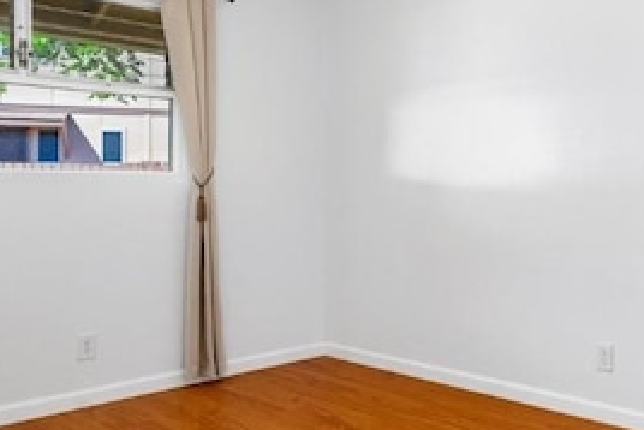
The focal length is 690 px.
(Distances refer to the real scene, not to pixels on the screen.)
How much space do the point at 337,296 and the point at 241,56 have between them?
5.62ft

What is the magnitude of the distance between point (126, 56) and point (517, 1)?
7.34 ft

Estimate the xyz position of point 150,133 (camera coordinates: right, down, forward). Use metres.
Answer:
(-0.95, -0.49, 4.27)

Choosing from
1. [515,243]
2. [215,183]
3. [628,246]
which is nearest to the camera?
[628,246]

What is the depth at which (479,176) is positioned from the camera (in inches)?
151

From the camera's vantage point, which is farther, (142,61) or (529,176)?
(142,61)

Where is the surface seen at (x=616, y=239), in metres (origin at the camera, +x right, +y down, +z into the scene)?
(1.43, 0.12, 3.13)

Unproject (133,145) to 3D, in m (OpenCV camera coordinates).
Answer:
(-1.03, -0.41, 4.22)

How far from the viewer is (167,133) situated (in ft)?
14.1

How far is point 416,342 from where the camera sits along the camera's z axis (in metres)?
4.25

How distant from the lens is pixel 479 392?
3843mm

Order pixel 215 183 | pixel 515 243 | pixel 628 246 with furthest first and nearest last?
1. pixel 215 183
2. pixel 515 243
3. pixel 628 246

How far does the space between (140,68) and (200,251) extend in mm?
1106

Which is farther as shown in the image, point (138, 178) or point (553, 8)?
point (138, 178)

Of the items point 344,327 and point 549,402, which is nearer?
point 549,402

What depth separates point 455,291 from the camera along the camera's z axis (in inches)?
157

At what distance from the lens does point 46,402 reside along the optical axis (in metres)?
3.91

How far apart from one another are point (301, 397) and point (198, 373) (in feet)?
2.27

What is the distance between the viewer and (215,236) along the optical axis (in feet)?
14.1

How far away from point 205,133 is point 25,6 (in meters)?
1.09

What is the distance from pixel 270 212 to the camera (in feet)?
15.3

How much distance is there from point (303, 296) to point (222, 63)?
162 centimetres

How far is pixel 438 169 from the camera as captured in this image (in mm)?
4069
